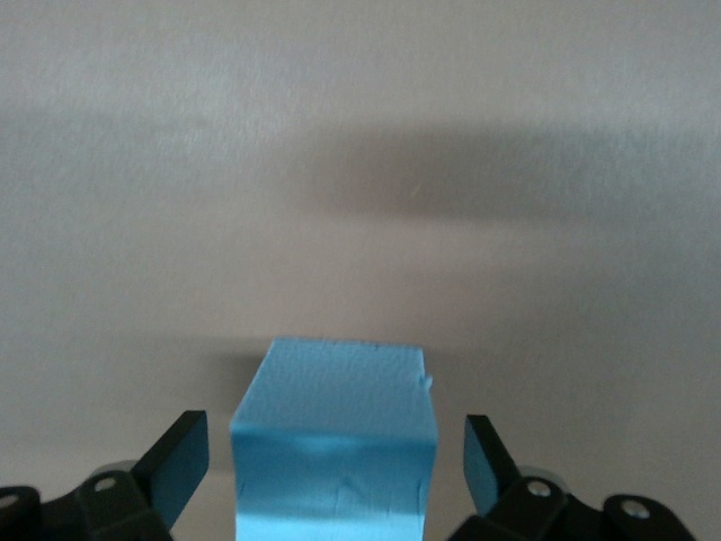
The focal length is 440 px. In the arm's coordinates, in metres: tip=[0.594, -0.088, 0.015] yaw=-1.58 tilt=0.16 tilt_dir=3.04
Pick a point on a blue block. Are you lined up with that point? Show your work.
Blue block: pixel (334, 433)
Spot straight below the gripper: (336, 440)
Offset right in the picture ≈ 0.003 m
Offset up in the picture ≈ 0.031 m
Picture right, in the arm's axes = (cos(yaw), sin(yaw)) = (cos(-1.58), sin(-1.58)) = (-0.009, -1.000)
Picture up, in the arm's axes = (-sin(yaw), cos(yaw)) = (1.000, -0.009)
Move = offset right · picture right + offset up · picture up = 0.003 · (-0.009, -1.000) + 0.031 · (1.000, -0.009) = (0.031, -0.003) m
New position = tip + move = (0.594, -0.088) + (0.031, -0.003) = (0.625, -0.091) m
Distance to move = √(0.031² + (-0.003)²) = 0.031 m
Lined up (within 0.02 m)? 0.031 ≥ 0.02, so no
